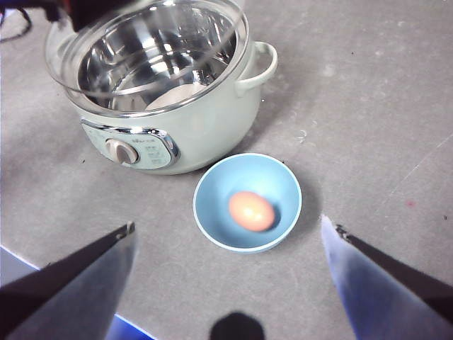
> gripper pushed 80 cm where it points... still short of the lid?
No
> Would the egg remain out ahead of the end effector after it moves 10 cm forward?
Yes
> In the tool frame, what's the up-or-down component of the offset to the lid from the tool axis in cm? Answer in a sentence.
In end-effector coordinates, the vertical delta from the gripper's pointing axis to the lid is 5.8 cm up.
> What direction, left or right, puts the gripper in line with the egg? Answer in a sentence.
Relative to the gripper, the egg is on the right.
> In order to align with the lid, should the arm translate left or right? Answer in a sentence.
For alignment with the lid, the direction of travel is left.
